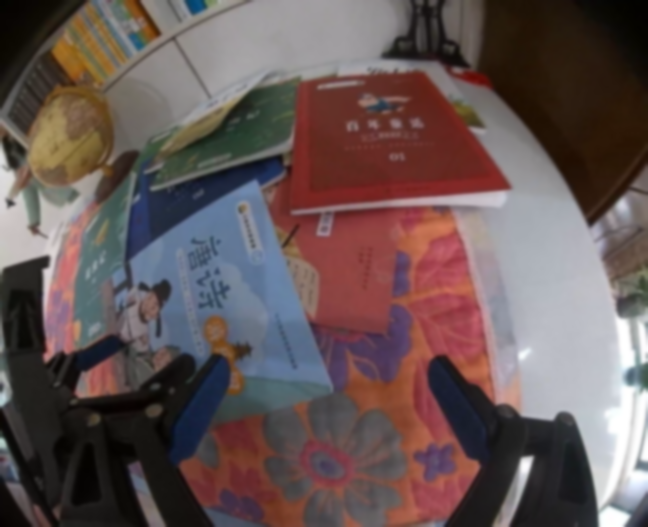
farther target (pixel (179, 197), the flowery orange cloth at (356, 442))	Pixel (179, 197)
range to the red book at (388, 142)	17.0 centimeters
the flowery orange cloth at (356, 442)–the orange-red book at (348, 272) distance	10.7 centimeters
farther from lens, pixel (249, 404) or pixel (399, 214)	Pixel (399, 214)
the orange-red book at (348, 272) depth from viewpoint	16.0 centimeters
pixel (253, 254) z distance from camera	15.9 centimeters
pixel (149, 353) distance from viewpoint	15.8 centimeters
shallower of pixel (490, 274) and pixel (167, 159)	Pixel (490, 274)
